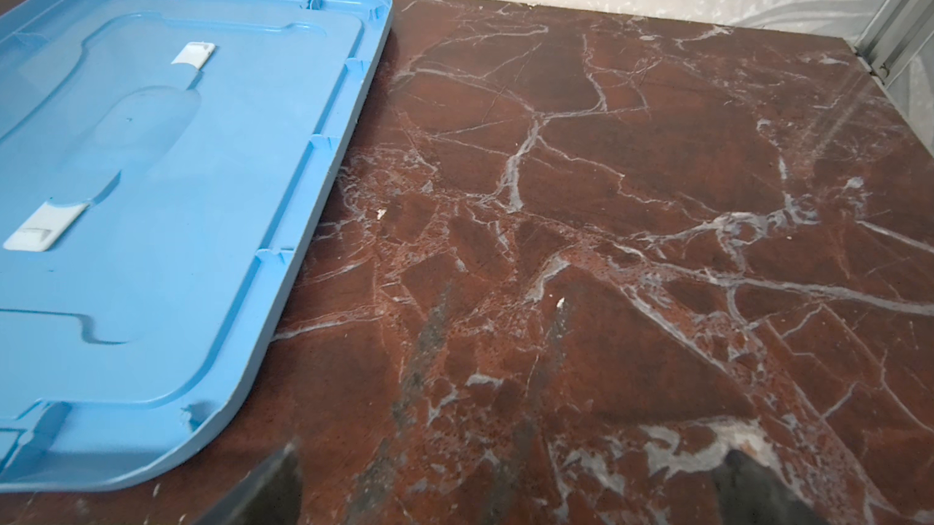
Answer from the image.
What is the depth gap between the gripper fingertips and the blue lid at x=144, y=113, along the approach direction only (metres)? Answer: 0.187 metres.
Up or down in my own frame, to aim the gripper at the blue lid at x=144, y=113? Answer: Move up.
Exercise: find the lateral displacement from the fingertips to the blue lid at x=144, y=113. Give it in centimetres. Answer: It comes to 20.8 centimetres left.
